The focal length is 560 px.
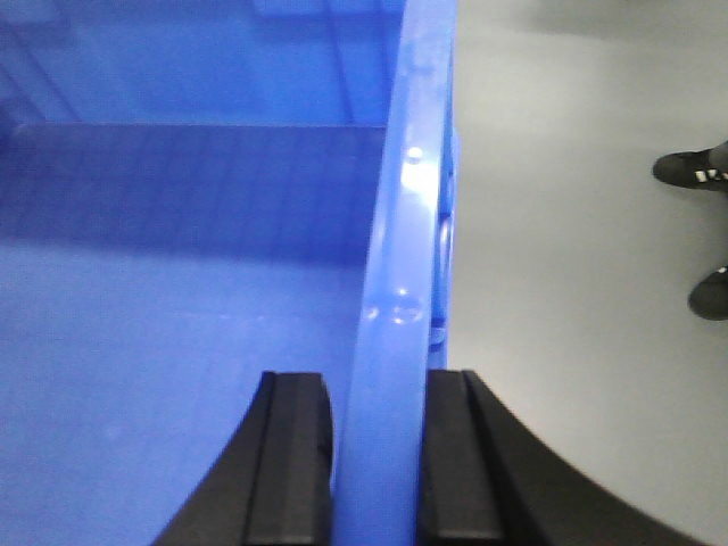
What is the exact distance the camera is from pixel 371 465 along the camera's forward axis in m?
0.099

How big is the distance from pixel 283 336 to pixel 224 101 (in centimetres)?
16.1

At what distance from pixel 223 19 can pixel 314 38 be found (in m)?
0.052

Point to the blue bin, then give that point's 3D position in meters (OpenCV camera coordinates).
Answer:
[170,342], at (-0.099, 0.046, 0.294)

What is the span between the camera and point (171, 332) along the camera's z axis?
30.0 cm

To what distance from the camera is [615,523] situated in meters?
0.067

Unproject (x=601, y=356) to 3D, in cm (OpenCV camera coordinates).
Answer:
(51.0, 21.9, 121.2)

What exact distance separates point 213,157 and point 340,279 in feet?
0.440

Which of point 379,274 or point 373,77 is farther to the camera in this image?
point 373,77

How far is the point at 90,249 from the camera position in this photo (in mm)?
336

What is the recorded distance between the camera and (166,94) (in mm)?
359

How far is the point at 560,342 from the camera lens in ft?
4.050

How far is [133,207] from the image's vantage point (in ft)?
1.165

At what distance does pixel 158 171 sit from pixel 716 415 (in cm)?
120.4

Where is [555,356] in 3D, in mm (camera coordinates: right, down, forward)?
(418, 222, 1225)

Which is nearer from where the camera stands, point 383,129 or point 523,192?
point 383,129

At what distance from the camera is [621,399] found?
1.170 m

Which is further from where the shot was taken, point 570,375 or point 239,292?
point 570,375
